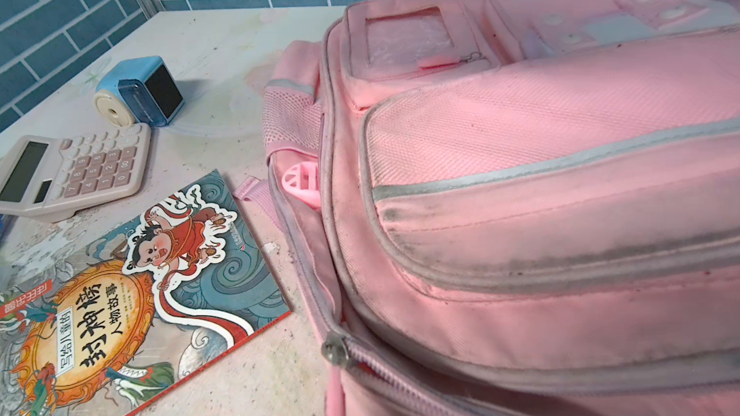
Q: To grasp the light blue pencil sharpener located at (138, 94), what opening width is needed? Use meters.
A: My estimate is 0.100m.
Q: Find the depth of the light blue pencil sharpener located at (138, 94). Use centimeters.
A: About 39.3cm.
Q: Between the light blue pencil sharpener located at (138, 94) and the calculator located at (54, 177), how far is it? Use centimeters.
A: They're about 12.9cm apart.
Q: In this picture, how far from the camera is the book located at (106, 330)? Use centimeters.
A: Estimated at 26.1cm.
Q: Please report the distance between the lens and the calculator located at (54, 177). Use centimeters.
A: The calculator located at (54, 177) sits about 36.7cm away.
